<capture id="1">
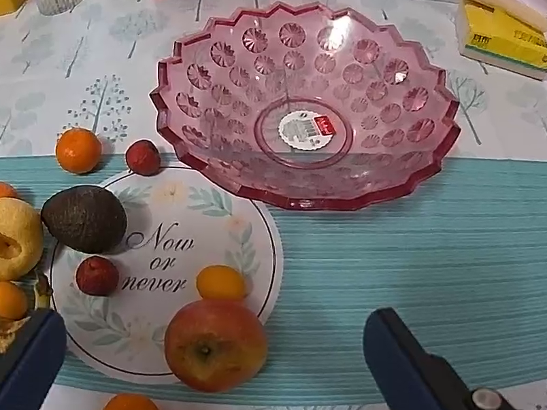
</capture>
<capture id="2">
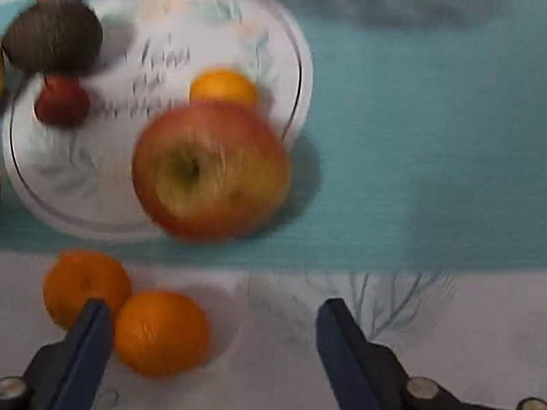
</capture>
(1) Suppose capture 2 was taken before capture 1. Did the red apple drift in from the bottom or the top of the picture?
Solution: the top
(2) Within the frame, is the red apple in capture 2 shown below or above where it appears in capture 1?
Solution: above
